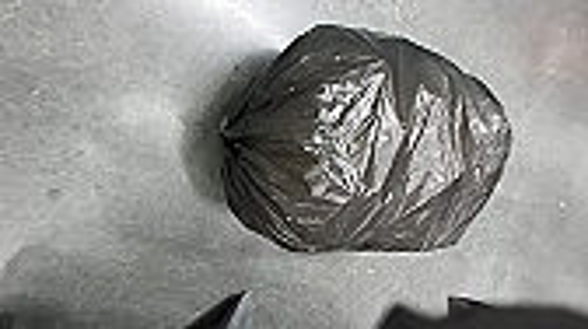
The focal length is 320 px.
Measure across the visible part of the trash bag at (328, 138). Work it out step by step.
Actual span: about 32.6 cm
Edges: (225, 138), (509, 138)
Apparent span = 509 - 225 = 284 px
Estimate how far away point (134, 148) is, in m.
0.399
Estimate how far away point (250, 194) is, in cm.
32.9
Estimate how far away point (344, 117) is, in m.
0.297
